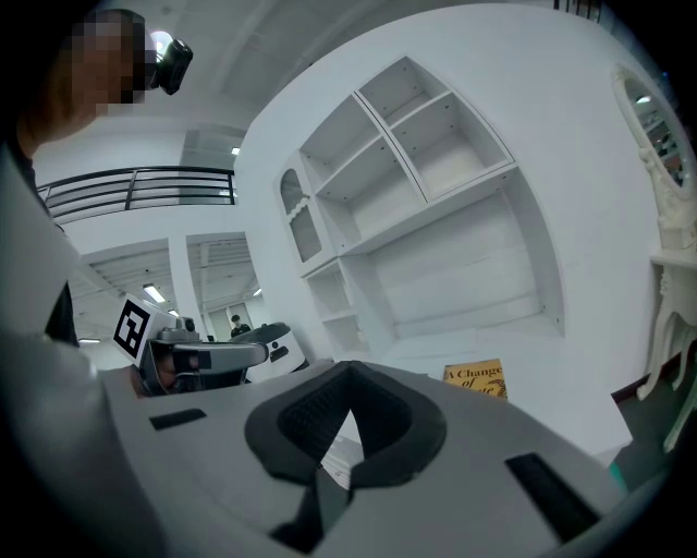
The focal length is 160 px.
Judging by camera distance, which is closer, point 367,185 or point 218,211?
point 367,185

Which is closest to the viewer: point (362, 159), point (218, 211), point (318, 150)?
point (362, 159)

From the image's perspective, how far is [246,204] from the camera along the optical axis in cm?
184.8

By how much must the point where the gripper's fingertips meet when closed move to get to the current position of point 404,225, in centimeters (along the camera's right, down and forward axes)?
(20.5, -25.3, 45.8)

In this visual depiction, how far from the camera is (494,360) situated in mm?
337

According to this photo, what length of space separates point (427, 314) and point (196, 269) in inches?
141.98

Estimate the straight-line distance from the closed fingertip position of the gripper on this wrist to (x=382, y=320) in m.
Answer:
0.737

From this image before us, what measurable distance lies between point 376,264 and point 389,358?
477mm

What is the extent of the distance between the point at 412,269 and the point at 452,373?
19.31 inches

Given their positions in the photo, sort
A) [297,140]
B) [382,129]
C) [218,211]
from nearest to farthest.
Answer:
[382,129] < [297,140] < [218,211]

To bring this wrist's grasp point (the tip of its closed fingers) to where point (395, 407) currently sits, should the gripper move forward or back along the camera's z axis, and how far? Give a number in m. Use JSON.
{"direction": "back", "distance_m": 0.047}

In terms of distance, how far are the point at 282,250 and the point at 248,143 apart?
1818 mm

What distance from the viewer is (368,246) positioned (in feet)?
2.389

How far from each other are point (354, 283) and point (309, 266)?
0.819 feet

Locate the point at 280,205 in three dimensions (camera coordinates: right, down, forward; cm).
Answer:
(-41.4, -44.5, 88.8)

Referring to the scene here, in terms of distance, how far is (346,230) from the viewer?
31.85 inches

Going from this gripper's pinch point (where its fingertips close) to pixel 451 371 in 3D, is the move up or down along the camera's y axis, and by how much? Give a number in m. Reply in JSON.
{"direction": "down", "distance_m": 0.212}

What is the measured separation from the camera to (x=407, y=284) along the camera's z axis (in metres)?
0.791

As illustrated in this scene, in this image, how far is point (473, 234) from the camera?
572mm

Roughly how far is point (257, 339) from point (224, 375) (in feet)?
3.779

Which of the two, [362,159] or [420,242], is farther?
[420,242]

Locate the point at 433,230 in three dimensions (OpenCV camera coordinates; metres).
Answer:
(0.373, -0.221, 0.669)

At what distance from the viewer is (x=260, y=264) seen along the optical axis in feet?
5.873

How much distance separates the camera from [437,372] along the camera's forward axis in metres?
0.463

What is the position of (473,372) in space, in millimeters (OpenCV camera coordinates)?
(330, 247, 347)

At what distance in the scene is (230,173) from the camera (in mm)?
2155

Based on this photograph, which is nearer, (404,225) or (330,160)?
(404,225)
